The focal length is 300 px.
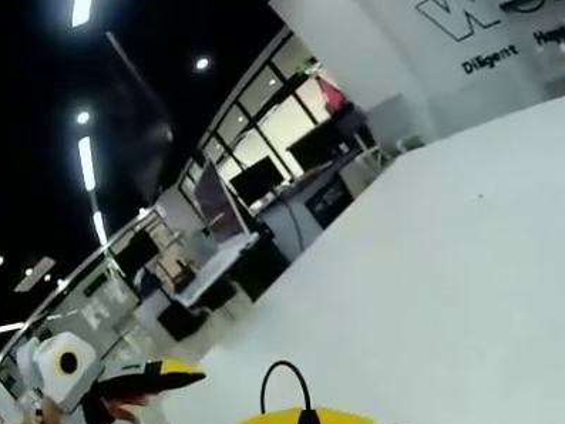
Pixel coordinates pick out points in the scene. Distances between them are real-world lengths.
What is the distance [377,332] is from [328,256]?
0.345 metres

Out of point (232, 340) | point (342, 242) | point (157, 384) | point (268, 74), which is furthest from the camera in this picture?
point (268, 74)

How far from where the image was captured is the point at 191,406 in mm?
426

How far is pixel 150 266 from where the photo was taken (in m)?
3.761

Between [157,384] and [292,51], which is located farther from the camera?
[292,51]

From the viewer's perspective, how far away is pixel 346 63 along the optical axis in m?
2.221

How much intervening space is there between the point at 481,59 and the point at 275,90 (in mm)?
2593

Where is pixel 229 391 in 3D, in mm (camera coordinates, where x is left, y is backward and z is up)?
(88, -401, -274)

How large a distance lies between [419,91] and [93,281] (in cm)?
542.1

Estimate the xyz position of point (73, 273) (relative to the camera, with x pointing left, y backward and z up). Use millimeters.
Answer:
(3774, -4362, -919)

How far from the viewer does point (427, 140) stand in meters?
2.037

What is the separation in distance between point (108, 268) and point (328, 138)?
4259 millimetres

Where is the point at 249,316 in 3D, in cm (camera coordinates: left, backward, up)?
(7.6, -64.0, -23.1)

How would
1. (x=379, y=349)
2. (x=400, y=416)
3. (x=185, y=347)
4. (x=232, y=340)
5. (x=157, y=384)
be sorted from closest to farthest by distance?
(x=400, y=416) < (x=157, y=384) < (x=379, y=349) < (x=232, y=340) < (x=185, y=347)

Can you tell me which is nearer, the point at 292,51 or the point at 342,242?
the point at 342,242

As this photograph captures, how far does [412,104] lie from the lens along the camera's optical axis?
2022mm

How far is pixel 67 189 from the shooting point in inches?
126.68

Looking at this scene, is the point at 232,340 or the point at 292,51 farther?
the point at 292,51

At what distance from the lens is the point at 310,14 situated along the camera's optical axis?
7.088 ft

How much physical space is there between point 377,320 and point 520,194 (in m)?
0.301

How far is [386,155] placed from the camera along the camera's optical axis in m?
2.378

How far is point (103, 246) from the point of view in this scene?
477.7 cm

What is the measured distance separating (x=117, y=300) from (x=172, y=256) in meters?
1.432
